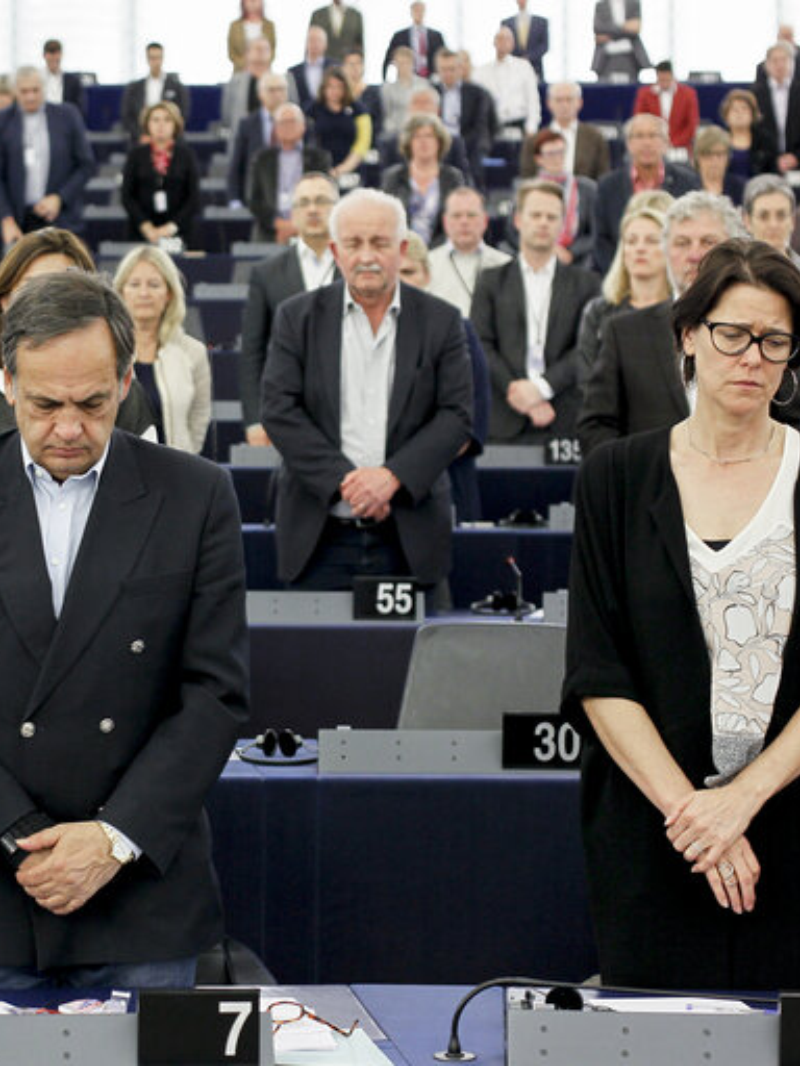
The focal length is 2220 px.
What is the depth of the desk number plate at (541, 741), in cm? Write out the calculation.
Edge pixels: (501, 741), (582, 741)
Physical size across the line of sight ≈ 12.9 cm
Apparent size = 582 − 501 = 81 px
Distance from the camera = focal length × physical size / apparent size = 2220 × 12.9 / 81 = 353.6 cm
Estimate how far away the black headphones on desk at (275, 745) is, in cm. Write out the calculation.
Edge pixels: (235, 748), (317, 748)
Physical size across the line of sight ≈ 13.8 cm
Apparent size = 317 − 235 = 82 px
Distance from the camera = focal length × physical size / apparent size = 2220 × 13.8 / 82 = 373.6 cm
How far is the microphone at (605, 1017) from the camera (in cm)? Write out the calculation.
Edge pixels: (450, 1022), (778, 1022)
Physical size across the line of sight ≈ 34.8 cm
Apparent size = 778 − 450 = 328 px
Distance from the camera = focal length × physical size / apparent size = 2220 × 34.8 / 328 = 235.5 cm
